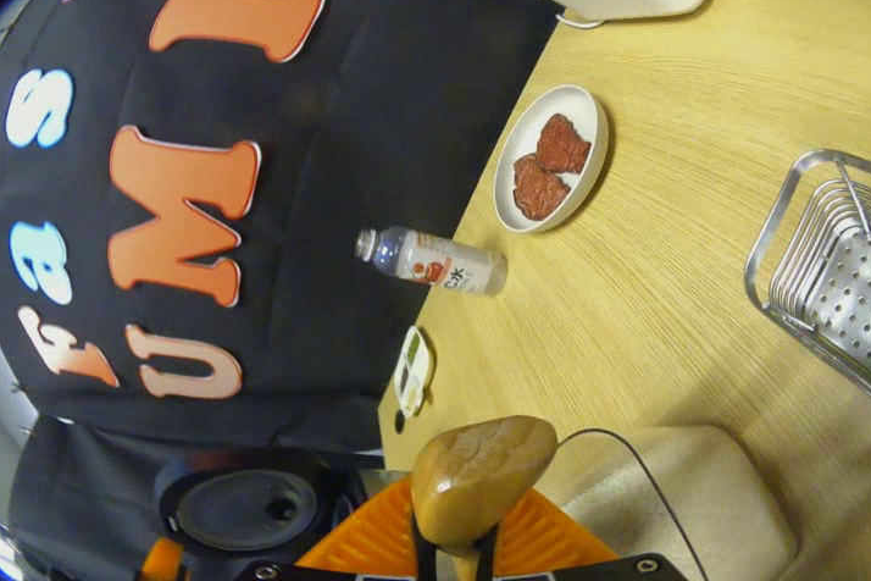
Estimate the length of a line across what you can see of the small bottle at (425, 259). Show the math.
Actual size ≈ 19.6 cm
Opposite edges: (355, 240), (503, 280)
Apparent size = √((503 - 355)² + (280 - 240)²) = 153 px
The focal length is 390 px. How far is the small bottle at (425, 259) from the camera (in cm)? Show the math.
Distance from the camera = focal length · actual size / apparent size = 390 · 19.6 / 153 = 50.0 cm
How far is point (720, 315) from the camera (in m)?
0.227
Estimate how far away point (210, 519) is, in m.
0.334
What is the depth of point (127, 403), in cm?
73.2
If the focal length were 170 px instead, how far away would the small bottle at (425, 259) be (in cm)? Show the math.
Distance from the camera = focal length · actual size / apparent size = 170 · 19.6 / 153 = 21.8 cm
